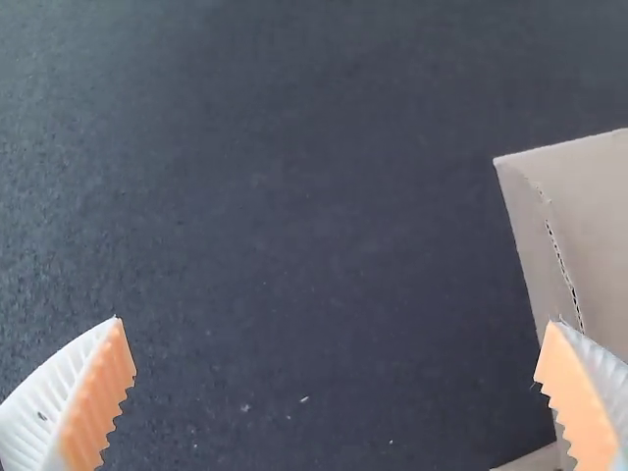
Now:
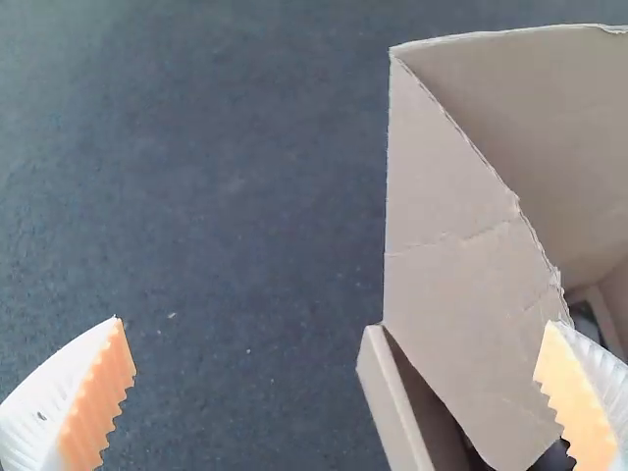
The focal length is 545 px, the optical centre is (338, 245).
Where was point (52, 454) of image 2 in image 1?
on the gripper
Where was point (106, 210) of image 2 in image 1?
[218, 260]
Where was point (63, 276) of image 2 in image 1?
[165, 339]
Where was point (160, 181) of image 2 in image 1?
[286, 229]
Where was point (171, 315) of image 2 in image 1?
[305, 398]
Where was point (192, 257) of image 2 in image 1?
[330, 330]
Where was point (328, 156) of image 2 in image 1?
[479, 215]
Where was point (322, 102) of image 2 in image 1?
[470, 146]
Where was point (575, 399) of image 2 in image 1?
on the gripper
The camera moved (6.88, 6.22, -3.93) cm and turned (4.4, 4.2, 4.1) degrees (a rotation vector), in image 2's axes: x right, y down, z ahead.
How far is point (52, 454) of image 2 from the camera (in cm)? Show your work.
Same point in image 1: it moves with the camera, so can't triangulate
Depth ≈ 7.9 cm
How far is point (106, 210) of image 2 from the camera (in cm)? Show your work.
Same point in image 1: (218, 260)
Lens distortion: too large to triangulate
Depth ≈ 34.1 cm
